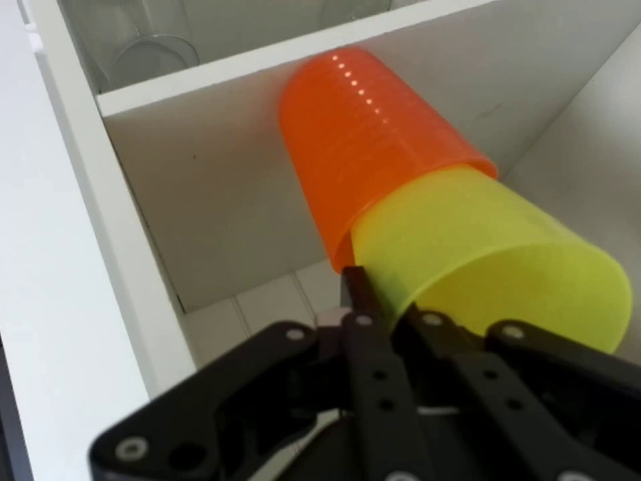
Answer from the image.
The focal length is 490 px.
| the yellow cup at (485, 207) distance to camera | 15.8 centimeters. |
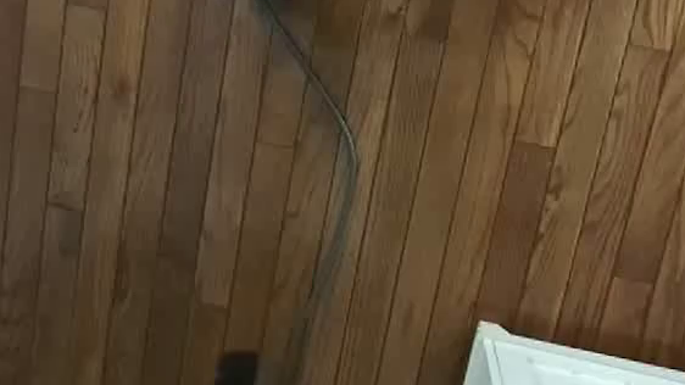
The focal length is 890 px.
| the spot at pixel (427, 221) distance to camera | 127.1 centimeters. |
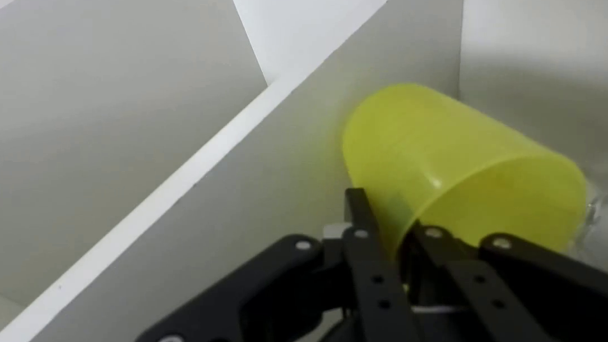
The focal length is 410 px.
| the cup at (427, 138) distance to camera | 15.7 centimeters. |
